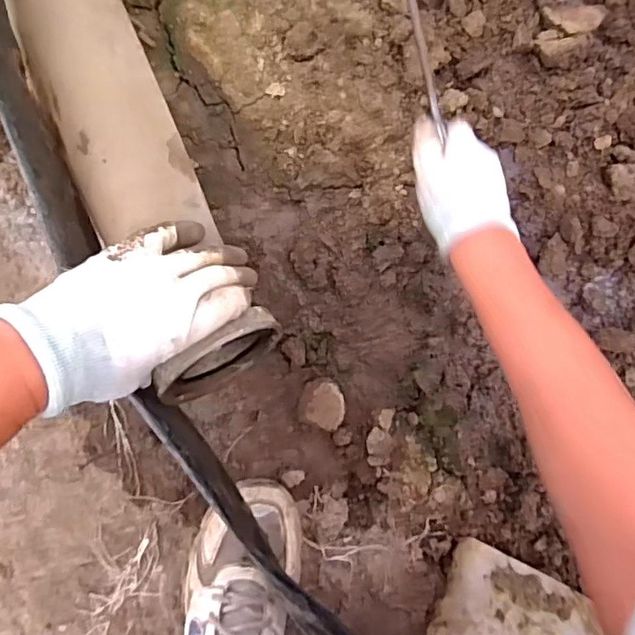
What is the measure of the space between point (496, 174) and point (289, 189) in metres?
0.204

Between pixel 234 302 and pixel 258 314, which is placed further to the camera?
pixel 258 314

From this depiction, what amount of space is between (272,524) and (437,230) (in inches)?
12.29

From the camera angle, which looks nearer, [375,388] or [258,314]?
[258,314]

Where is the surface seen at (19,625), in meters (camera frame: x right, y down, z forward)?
(-0.298, 0.304, 0.616)

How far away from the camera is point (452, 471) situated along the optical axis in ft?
1.821

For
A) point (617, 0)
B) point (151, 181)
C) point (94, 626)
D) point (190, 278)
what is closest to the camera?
point (190, 278)

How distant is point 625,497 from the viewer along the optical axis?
29.1 centimetres

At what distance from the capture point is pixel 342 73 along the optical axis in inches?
20.01

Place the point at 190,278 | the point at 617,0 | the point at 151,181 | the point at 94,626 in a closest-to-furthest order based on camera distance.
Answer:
the point at 190,278, the point at 151,181, the point at 617,0, the point at 94,626

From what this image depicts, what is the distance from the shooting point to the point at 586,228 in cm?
50.7

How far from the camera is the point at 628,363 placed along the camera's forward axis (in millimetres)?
540

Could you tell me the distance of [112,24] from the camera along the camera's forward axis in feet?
1.352

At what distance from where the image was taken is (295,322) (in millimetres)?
547

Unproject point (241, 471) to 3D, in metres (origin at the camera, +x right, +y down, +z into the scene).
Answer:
(-0.072, 0.147, 0.558)

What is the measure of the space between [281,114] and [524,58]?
26.3cm

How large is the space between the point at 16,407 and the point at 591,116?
0.535 m

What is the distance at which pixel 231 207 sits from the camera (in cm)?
51.3

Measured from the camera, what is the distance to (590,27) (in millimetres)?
465

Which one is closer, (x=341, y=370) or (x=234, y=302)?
(x=234, y=302)

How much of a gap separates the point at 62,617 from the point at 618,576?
0.537 m

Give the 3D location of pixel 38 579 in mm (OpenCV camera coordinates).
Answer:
(-270, 250, 589)

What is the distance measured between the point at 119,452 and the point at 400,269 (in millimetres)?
328
